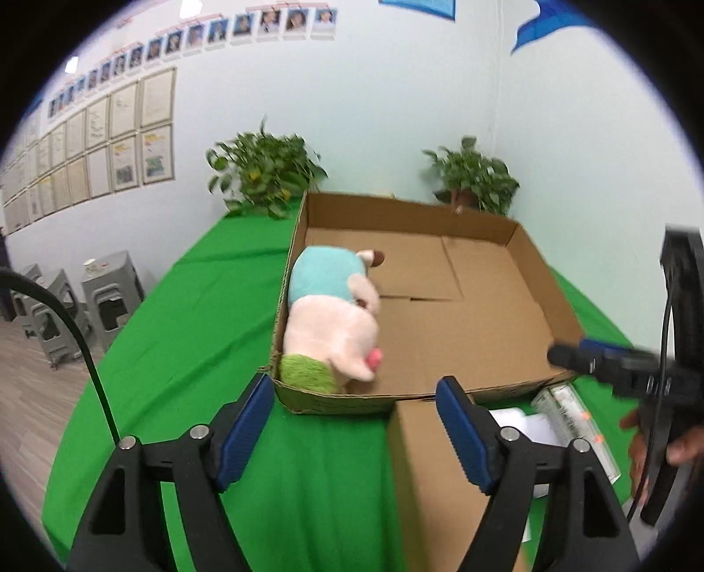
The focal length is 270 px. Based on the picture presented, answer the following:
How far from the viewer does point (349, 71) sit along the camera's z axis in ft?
3.042

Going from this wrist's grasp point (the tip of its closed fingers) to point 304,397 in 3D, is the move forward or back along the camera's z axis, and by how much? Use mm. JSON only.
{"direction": "forward", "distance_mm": 107}

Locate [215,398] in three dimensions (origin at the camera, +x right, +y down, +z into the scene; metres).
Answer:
(-0.166, 0.113, 0.276)

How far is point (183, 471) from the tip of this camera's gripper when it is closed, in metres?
0.092

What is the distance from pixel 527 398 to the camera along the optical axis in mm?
311

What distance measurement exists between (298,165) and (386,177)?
1.531 ft

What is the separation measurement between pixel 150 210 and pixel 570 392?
191.4 cm

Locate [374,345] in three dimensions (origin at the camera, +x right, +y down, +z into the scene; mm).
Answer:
(19, 43, 270)

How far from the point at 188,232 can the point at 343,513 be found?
1582mm

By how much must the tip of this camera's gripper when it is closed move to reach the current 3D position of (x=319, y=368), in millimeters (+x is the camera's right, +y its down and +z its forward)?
(-31, 23, 102)

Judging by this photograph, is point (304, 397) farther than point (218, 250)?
No

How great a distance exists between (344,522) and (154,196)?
5.677ft

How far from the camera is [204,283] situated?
480 millimetres

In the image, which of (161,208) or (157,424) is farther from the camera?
(161,208)

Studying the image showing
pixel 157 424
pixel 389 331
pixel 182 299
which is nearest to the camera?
pixel 157 424

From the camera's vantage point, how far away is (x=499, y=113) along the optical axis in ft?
3.209

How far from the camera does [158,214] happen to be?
1.223 m

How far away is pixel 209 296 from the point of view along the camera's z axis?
1.458 feet

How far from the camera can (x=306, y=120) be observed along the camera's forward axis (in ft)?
3.495

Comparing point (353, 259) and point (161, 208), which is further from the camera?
point (161, 208)

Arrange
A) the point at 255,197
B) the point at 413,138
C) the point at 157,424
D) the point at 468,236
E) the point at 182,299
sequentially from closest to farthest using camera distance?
the point at 157,424
the point at 182,299
the point at 468,236
the point at 255,197
the point at 413,138

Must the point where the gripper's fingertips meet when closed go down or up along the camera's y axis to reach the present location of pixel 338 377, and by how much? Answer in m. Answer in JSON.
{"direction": "down", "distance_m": 0.032}

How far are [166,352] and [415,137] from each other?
1.339 metres

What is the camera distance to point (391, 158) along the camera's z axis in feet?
3.917

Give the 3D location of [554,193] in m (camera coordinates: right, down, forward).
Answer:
(0.748, -0.413, 0.744)

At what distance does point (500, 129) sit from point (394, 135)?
55.7 centimetres

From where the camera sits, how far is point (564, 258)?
2.430 feet
